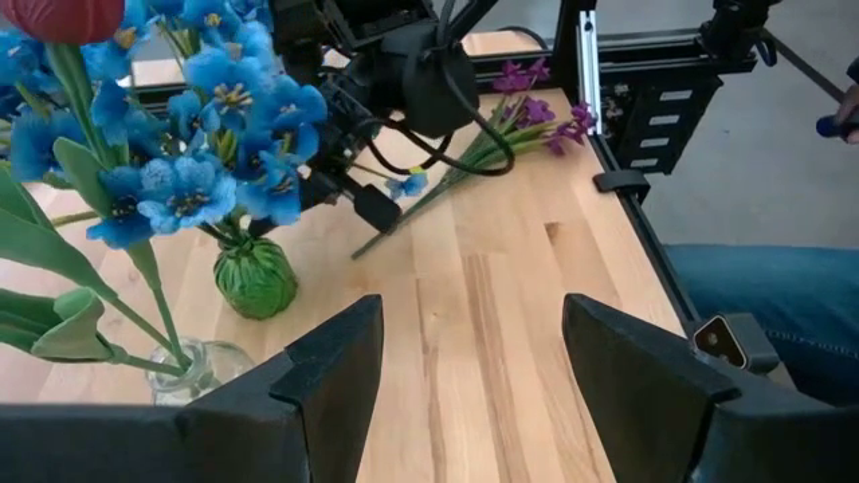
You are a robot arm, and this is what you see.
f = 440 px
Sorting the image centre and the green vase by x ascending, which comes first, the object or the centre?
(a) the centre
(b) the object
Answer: b
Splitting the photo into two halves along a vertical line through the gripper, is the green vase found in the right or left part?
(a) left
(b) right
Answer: a
